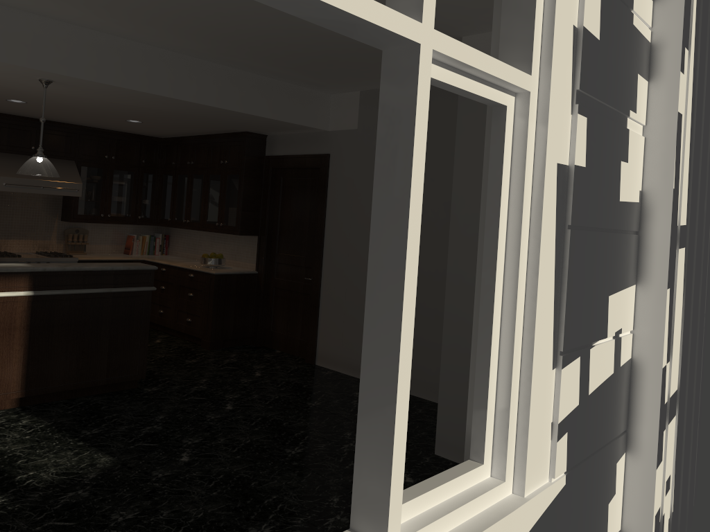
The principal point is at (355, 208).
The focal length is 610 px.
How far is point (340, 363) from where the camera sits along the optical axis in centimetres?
649

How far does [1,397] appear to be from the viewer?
458 centimetres

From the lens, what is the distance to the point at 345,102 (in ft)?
21.9

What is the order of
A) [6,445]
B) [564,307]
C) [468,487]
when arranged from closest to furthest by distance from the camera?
[468,487] → [564,307] → [6,445]

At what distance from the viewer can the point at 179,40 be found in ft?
16.5

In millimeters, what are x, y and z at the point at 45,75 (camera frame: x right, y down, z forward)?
(-2435, -1042, 4815)

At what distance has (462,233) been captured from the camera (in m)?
4.31

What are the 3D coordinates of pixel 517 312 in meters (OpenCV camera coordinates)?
(0.64, 0.41, 2.42)

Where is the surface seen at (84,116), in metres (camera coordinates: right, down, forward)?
(-3.09, -1.05, 6.98)

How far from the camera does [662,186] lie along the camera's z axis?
10.7 feet

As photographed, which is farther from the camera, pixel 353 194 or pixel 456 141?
pixel 353 194

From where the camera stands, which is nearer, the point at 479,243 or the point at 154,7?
the point at 479,243

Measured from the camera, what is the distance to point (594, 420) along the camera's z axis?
2.90 meters

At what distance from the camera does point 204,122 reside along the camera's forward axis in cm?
681

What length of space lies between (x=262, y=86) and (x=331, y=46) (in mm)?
1453

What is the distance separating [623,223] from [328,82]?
3.77 m

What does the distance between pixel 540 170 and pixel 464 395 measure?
7.53 ft

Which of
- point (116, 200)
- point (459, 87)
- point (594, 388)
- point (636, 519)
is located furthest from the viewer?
point (116, 200)

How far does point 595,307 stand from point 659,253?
2.20 feet

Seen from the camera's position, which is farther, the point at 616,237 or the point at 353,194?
the point at 353,194

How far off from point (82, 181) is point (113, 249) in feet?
3.70

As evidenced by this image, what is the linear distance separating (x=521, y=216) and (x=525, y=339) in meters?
0.49

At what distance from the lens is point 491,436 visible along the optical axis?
243cm
